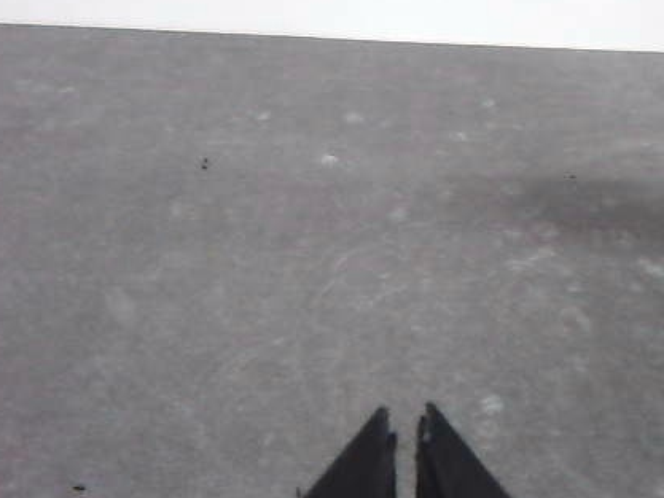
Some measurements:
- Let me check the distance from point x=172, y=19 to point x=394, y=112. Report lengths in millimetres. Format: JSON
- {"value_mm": 267}
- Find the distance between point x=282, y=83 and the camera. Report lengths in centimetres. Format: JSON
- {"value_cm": 59.1}
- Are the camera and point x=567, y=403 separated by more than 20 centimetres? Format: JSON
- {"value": true}
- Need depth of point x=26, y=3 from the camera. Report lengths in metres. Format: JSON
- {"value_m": 0.691}
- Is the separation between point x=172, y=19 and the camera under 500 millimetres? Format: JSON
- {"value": false}
